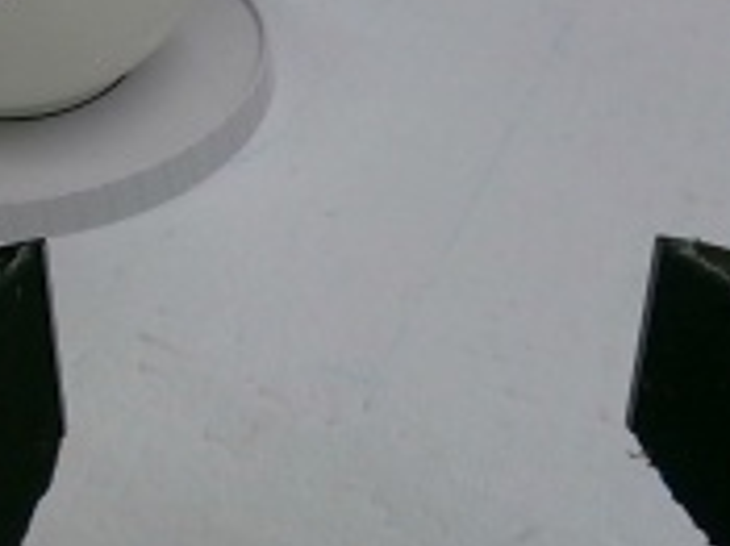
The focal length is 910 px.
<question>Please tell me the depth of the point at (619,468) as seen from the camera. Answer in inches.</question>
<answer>8.9</answer>
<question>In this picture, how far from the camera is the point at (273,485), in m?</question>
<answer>0.216</answer>
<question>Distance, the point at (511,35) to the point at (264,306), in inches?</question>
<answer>6.7</answer>
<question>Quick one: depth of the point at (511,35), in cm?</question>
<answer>36.6</answer>
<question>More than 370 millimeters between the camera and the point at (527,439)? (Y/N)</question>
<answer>N</answer>
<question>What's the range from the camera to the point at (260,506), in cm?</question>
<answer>21.2</answer>
